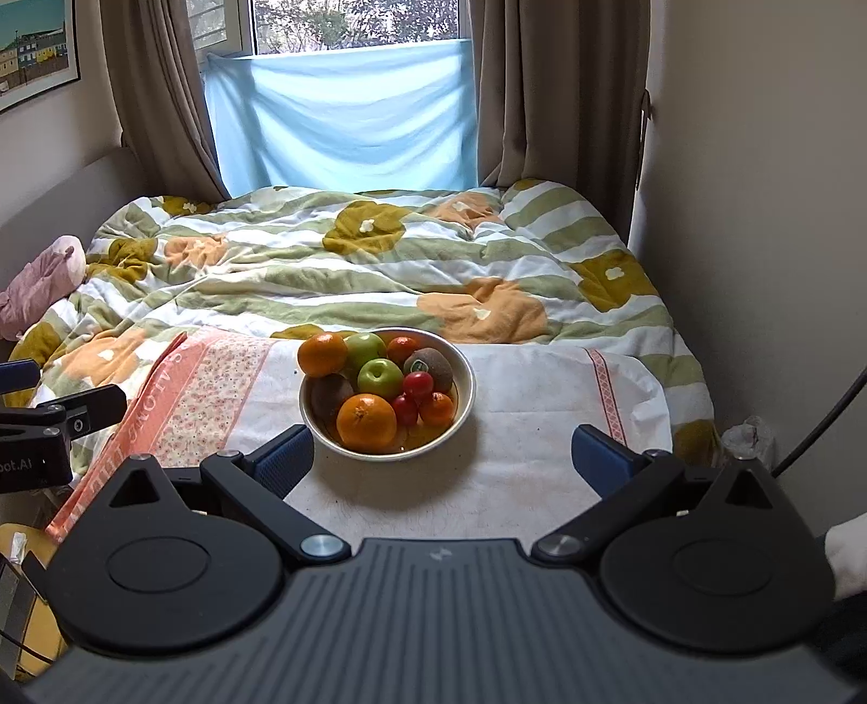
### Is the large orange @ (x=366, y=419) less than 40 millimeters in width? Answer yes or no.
no

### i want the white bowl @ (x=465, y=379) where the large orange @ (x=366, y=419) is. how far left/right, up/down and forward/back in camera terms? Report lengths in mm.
left 102 millimeters, down 31 millimeters and back 79 millimeters

